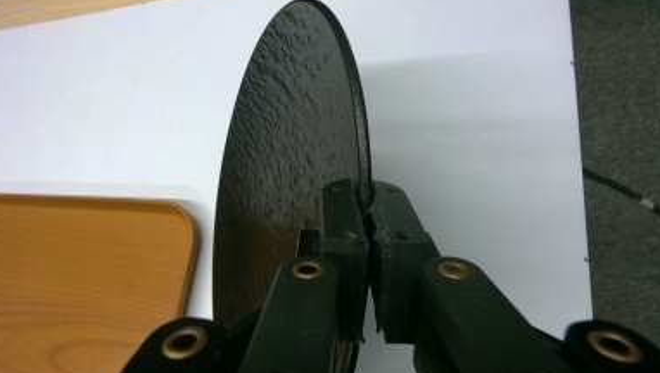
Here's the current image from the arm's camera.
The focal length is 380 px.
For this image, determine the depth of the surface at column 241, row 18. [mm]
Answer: 347 millimeters.
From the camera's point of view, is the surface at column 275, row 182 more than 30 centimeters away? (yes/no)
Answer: No.
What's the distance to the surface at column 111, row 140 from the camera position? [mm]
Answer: 348 millimeters.
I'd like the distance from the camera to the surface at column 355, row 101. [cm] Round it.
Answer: 12 centimeters.
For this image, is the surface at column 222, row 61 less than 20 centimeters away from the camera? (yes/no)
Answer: No.
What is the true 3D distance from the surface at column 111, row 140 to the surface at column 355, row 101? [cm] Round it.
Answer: 31 centimeters.
